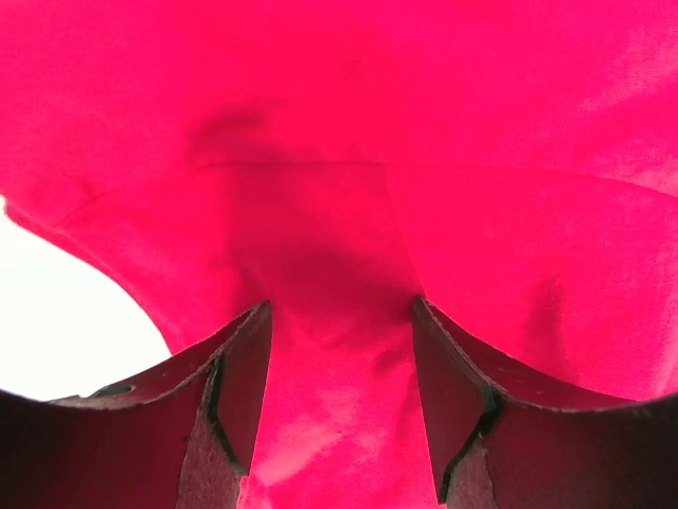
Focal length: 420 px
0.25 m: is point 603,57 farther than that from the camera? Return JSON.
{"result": false}

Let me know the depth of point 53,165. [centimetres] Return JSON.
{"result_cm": 13.5}

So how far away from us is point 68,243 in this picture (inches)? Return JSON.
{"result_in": 5.6}

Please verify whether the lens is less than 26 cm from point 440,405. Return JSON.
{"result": true}

